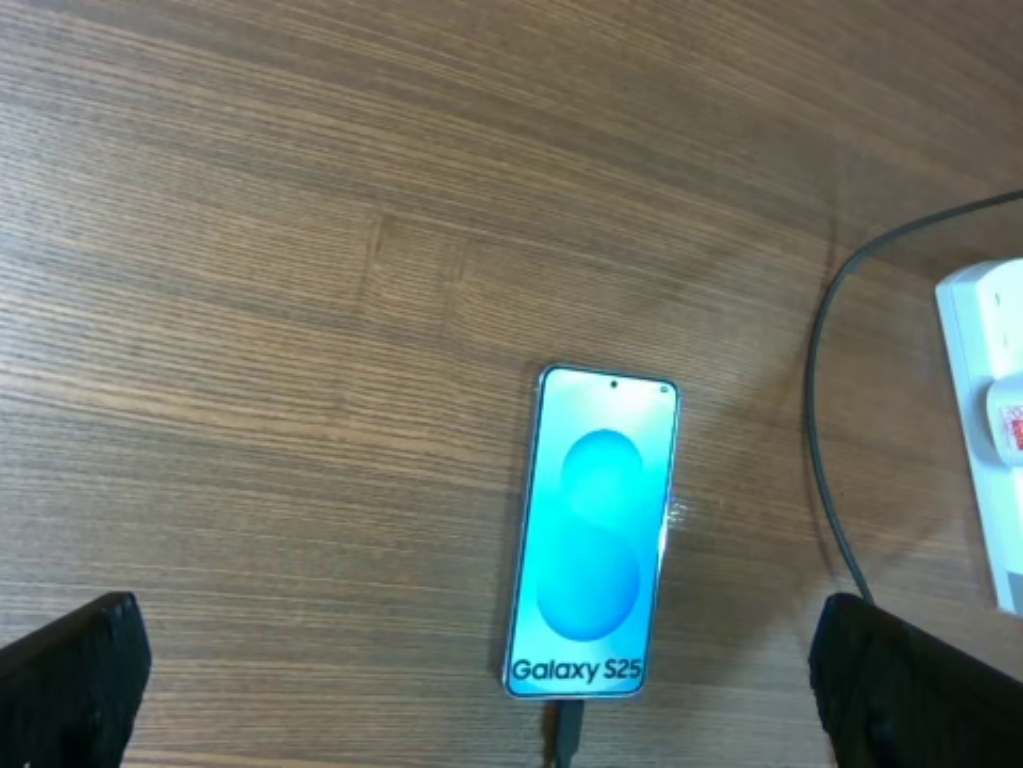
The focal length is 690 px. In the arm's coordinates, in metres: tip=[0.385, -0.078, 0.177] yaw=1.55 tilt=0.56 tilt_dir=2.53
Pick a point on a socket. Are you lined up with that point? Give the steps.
Socket: at (994, 295)
Spot straight below the gripper: (326, 467)
Error right in the picture: about 0.347 m
Error up in the picture: about 0.085 m
Picture right, in the arm's axes = (cos(yaw), sin(yaw)) = (cos(1.55), sin(1.55)) = (0.021, 1.000)
Picture up, in the arm's axes = (-sin(yaw), cos(yaw)) = (-1.000, 0.021)
Move = error right * picture right + error up * picture up = 0.347 * (0.021, 1.000) + 0.085 * (-1.000, 0.021) = (-0.078, 0.349) m
New position = tip + move = (0.385, -0.078) + (-0.078, 0.349) = (0.307, 0.271) m
Length of the move = sqrt((-0.078)^2 + 0.349^2) = 0.358 m
Lined up (within 0.02 m)? 0.358 >= 0.02, so no
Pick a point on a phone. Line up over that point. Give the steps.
Phone: at (597, 491)
Spot straight below the gripper: (326, 467)
Error right in the picture: about 0.118 m
Error up in the picture: about -0.014 m
Picture right, in the arm's axes = (cos(yaw), sin(yaw)) = (cos(1.55), sin(1.55)) = (0.021, 1.000)
Picture up, in the arm's axes = (-sin(yaw), cos(yaw)) = (-1.000, 0.021)
Move = error right * picture right + error up * picture up = 0.118 * (0.021, 1.000) + (-0.014) * (-1.000, 0.021) = (0.016, 0.118) m
New position = tip + move = (0.385, -0.078) + (0.016, 0.118) = (0.401, 0.040) m
Length of the move = sqrt(0.016^2 + 0.118^2) = 0.119 m
Already lined up (within 0.02 m)? 0.119 >= 0.02, so no
